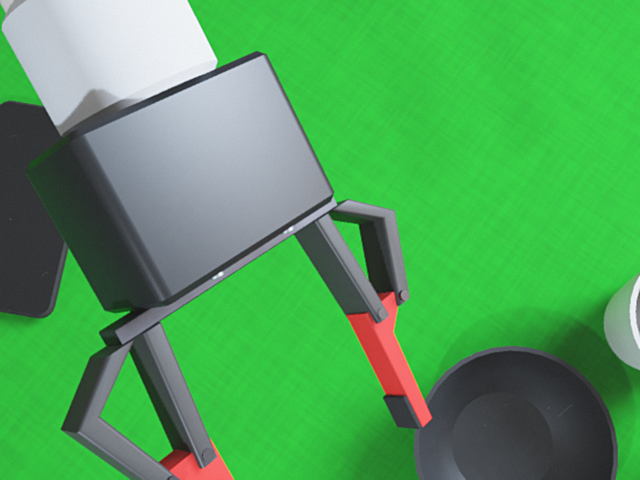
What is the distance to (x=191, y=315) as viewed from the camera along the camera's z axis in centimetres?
52.9

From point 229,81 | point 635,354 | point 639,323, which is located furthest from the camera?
point 639,323

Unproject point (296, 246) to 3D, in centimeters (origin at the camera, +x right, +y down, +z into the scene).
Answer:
(-1.7, 0.5, 53.7)

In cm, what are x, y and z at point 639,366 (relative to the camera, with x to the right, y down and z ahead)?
(20.3, 8.0, 48.5)

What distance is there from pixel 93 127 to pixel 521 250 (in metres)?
0.37

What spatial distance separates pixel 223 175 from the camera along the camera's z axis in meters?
0.26

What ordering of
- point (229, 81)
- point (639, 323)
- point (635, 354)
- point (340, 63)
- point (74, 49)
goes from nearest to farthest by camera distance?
point (74, 49) → point (229, 81) → point (635, 354) → point (639, 323) → point (340, 63)

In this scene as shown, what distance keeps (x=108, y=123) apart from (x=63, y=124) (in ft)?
0.09

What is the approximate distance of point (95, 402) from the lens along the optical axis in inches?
9.52

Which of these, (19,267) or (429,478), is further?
(19,267)

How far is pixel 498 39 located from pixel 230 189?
37.0 cm

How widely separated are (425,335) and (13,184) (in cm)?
30.6

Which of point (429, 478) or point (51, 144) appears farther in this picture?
point (51, 144)

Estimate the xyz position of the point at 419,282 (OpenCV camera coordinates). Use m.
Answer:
(0.069, 0.030, 0.533)

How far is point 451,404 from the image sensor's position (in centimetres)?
50.8

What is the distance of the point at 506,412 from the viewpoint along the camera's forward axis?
514mm

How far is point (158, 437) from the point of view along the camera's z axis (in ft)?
1.69

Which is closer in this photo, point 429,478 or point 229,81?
point 229,81

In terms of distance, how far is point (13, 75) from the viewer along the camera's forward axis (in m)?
0.56

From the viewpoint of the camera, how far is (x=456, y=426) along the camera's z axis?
1.679 feet

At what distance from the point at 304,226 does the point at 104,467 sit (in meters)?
0.30

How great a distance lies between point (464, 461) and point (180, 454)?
292mm

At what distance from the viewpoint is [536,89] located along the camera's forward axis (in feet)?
1.83
